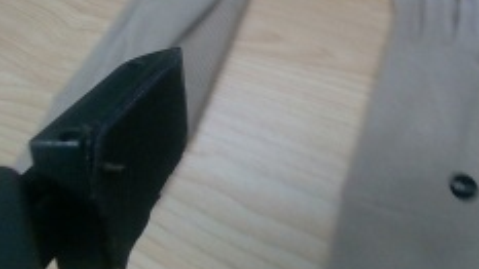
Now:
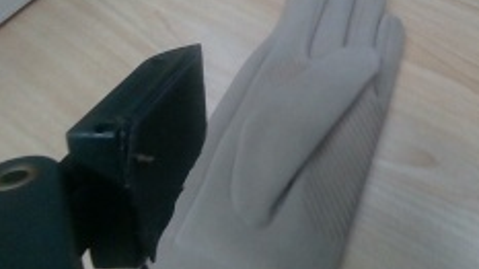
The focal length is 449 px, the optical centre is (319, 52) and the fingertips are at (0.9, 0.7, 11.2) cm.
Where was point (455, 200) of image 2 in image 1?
[294, 59]
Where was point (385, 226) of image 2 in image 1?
[241, 80]
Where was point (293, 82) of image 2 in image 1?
out of view
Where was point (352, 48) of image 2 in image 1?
out of view
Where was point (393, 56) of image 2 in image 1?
out of view
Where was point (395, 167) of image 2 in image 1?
[250, 44]
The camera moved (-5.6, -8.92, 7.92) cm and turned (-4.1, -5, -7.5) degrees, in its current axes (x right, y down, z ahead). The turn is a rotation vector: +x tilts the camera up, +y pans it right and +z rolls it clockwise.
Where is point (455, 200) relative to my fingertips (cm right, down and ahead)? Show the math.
In image 1: (294, 59)
Lens distortion: small
Without the rotation = (294, 59) rotated by (4.1, 5, 7.5) degrees = (335, 26)
Shift in y = 26 − 200 = -174 px
Pixels from centre = 26 − 52 = -26 px
Depth = (focal length × move down − pixels from centre × move ahead) ÷ shift = (449 × (-8.92) − (-26) × 7.92) ÷ (-174) = (-4005.08 − (-205.92)) ÷ (-174) = -3799.16 ÷ (-174) = 21.8 cm
Right of the camera = (x − centre x) × depth ÷ focal length = (455 − 319) × 21.8 ÷ 449 = 6.6 cm
Down from the camera = (y − centre y) × depth ÷ focal length = (200 − 52) × 21.8 ÷ 449 = 7.2 cm
From the fingertips = (right, down, depth) − fingertips = (6.6, 7.2, 21.8) − (0.9, 0.7, 11.2) = (5.7, 6.5, 10.6) cm
Would the fingertips close on that exact spot? no
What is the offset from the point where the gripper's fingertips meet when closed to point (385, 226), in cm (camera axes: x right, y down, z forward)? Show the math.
In image 1: (241, 80)
Lens distortion: small
Without the rotation = (241, 80) rotated by (4.1, 5, 7.5) degrees = (280, 40)
Shift in y = 40 − 226 = -186 px
Pixels from centre = 40 − 52 = -12 px
Depth = (focal length × move down − pixels from centre × move ahead) ÷ shift = (449 × (-8.92) − (-12) × 7.92) ÷ (-186) = (-4005.08 − (-95.04)) ÷ (-186) = -3910.04 ÷ (-186) = 21.0 cm
Right of the camera = (x − centre x) × depth ÷ focal length = (385 − 319) × 21.0 ÷ 449 = 3.1 cm
Down from the camera = (y − centre y) × depth ÷ focal length = (226 − 52) × 21.0 ÷ 449 = 8.1 cm
From the fingertips = (right, down, depth) − fingertips = (3.1, 8.1, 21.0) − (0.9, 0.7, 11.2) = (2.2, 7.4, 9.8) cm
Would the fingertips close on that exact spot? no
